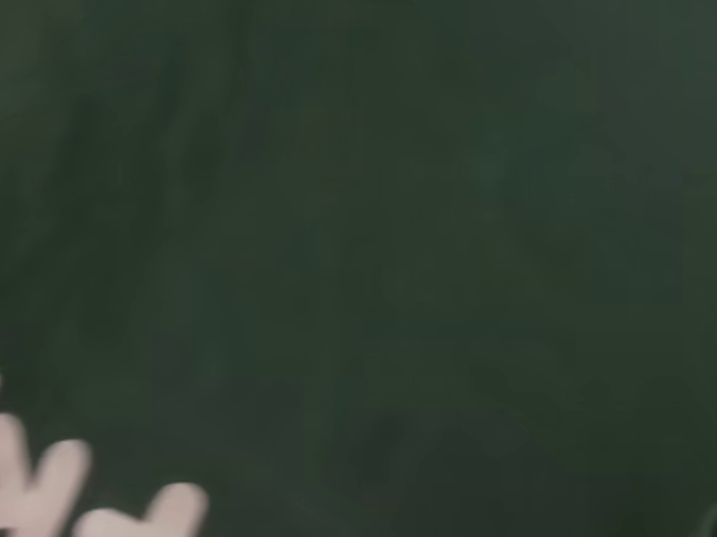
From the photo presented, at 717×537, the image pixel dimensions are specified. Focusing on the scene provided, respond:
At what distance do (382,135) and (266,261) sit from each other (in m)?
0.063

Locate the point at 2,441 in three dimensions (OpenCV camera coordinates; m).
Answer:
(-0.108, 0.052, 0.310)

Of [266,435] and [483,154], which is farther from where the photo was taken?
[483,154]

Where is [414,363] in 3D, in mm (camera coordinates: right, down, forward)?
(17, 30, 314)

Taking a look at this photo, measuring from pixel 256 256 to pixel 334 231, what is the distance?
0.027 metres

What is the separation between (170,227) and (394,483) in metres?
0.116

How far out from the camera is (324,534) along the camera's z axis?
29.0cm

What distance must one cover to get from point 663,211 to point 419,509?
130 mm

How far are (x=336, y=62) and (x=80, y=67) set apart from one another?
9.4 cm

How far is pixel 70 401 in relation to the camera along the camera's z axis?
31.4cm

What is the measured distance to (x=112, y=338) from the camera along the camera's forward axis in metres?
0.323

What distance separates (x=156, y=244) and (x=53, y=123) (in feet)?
0.213

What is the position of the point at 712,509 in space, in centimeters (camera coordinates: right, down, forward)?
(10.0, 6.8, 28.7)

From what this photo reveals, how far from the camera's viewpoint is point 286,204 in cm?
34.3

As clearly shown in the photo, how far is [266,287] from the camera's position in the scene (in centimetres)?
32.9

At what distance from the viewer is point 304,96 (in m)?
0.363

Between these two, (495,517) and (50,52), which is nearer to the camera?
(495,517)

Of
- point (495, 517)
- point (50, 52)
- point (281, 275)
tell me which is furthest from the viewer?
point (50, 52)

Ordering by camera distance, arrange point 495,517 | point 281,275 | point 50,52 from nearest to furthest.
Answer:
1. point 495,517
2. point 281,275
3. point 50,52

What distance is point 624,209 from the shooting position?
0.335 metres

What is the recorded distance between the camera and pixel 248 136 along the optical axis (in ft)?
1.169

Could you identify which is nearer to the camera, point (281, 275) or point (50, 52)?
point (281, 275)

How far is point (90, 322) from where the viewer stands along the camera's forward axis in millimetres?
326
